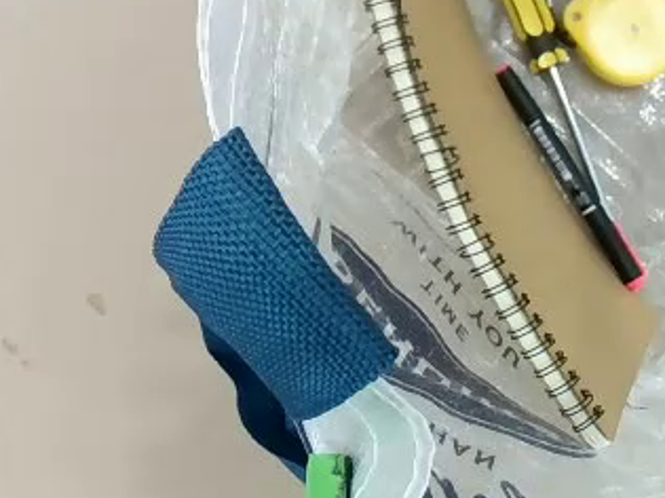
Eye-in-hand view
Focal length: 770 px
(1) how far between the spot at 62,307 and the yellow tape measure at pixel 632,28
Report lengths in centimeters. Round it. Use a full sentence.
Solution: The direct distance between the spot at 62,307 and the yellow tape measure at pixel 632,28 works out to 32 cm.
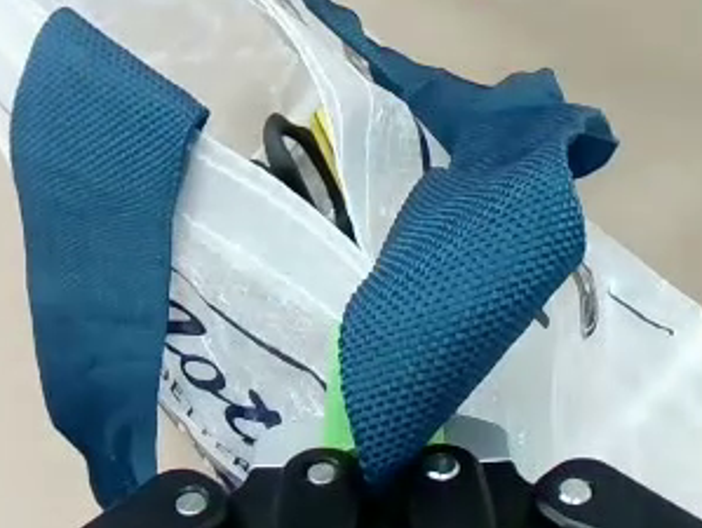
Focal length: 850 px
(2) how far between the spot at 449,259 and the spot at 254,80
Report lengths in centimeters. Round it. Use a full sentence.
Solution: The direct distance between the spot at 449,259 and the spot at 254,80 works out to 6 cm.
